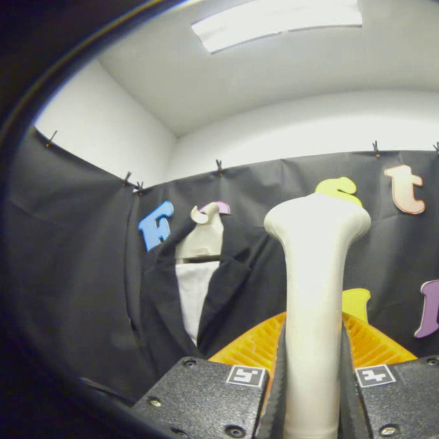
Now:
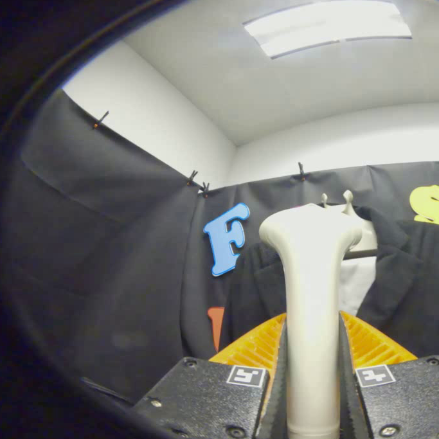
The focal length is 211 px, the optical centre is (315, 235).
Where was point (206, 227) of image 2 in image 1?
[140, 225]
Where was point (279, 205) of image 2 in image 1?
[199, 201]
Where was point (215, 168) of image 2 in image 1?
[151, 165]
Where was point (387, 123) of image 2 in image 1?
[319, 112]
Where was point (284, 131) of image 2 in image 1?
[221, 121]
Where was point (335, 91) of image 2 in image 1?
[272, 81]
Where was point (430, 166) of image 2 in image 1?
[344, 157]
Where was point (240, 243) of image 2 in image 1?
[165, 238]
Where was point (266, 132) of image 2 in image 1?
[204, 122]
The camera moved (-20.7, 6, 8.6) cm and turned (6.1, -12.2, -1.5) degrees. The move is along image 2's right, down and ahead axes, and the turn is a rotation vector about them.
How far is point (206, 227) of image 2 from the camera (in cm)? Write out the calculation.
In image 1: (140, 225)
Lens distortion: too large to triangulate
Estimated depth ~ 96.2 cm
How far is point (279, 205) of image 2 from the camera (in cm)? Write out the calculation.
In image 1: (199, 201)
Lens distortion: too large to triangulate
Estimated depth ~ 97.4 cm
